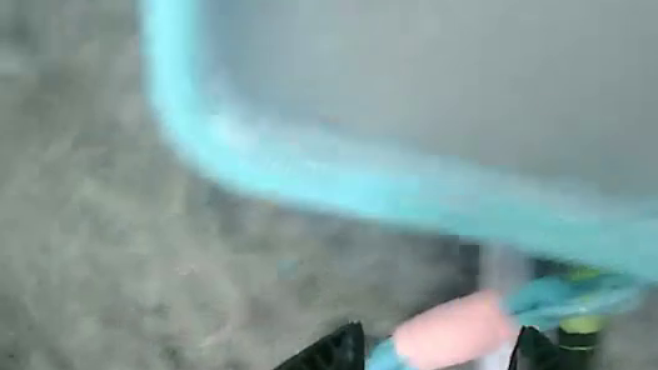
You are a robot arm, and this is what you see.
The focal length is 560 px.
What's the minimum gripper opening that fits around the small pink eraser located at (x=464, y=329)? about 1.7 centimeters
